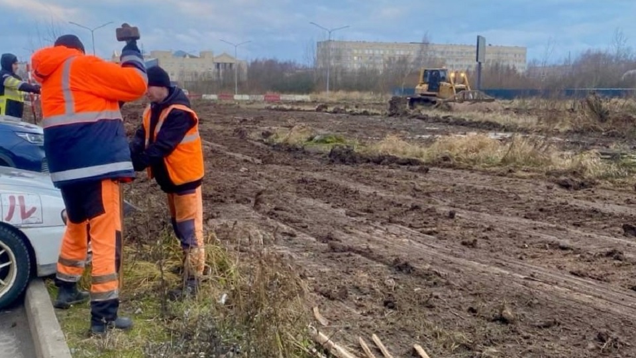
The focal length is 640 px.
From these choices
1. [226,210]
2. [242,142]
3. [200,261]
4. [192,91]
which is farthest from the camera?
[192,91]

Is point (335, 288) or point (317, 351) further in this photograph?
point (335, 288)

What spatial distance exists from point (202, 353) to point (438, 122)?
77.9ft

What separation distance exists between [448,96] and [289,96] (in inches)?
1021

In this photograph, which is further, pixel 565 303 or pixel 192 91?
pixel 192 91

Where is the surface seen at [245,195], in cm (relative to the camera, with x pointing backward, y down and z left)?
(-1034, 27, 118)

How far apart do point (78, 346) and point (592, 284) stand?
4.59 meters

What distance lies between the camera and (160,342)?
425 centimetres

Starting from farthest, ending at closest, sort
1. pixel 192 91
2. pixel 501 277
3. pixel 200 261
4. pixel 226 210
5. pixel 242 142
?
1. pixel 192 91
2. pixel 242 142
3. pixel 226 210
4. pixel 501 277
5. pixel 200 261

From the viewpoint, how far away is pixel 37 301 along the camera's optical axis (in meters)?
4.88

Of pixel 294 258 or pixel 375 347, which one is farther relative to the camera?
pixel 294 258

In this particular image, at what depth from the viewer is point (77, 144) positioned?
4.36m

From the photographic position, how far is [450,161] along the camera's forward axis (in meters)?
14.0

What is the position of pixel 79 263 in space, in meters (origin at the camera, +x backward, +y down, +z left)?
(-4.83, 0.64, 1.80)

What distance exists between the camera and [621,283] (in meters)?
6.11

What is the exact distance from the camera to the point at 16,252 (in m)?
5.05

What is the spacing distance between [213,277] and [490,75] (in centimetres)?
6514

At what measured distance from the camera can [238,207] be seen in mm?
9422

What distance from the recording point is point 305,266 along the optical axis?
21.2ft

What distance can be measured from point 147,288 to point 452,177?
27.0ft

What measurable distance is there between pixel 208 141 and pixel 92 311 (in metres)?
15.3

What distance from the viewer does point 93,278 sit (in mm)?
4414

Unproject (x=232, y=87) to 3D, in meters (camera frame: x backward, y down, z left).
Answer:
(-67.56, -9.66, 9.03)
